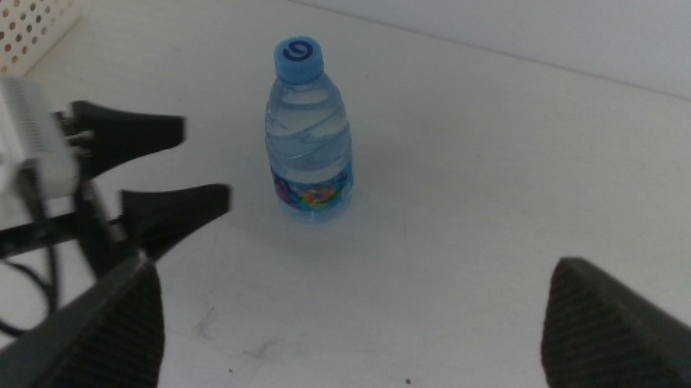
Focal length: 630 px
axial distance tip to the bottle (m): 0.31
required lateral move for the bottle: left
